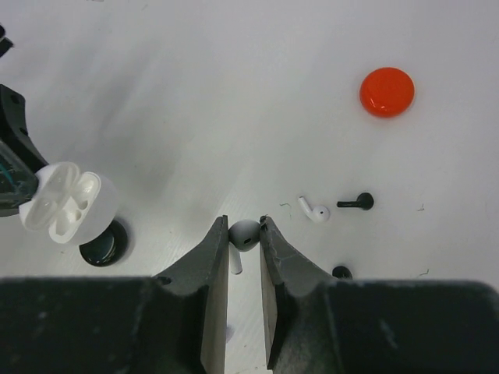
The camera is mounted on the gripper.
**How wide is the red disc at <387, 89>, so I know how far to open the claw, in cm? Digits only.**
4.8

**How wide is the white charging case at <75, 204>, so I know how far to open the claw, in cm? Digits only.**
4.5

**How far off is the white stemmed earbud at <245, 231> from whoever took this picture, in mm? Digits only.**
139

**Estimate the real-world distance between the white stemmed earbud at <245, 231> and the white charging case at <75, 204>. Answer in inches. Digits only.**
4.5

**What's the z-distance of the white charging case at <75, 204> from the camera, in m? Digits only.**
0.185

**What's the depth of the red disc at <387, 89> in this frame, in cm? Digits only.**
28.4

